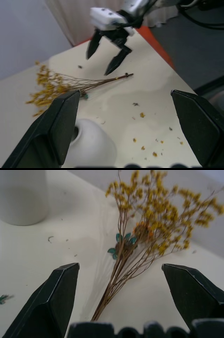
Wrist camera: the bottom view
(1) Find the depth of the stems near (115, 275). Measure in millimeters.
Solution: 186
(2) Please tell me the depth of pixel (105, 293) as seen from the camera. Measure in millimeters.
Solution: 171
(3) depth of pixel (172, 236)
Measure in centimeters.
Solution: 22.9
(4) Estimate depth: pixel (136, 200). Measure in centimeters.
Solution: 21.8
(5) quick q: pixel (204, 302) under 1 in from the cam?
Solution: nope
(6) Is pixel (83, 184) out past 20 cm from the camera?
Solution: yep
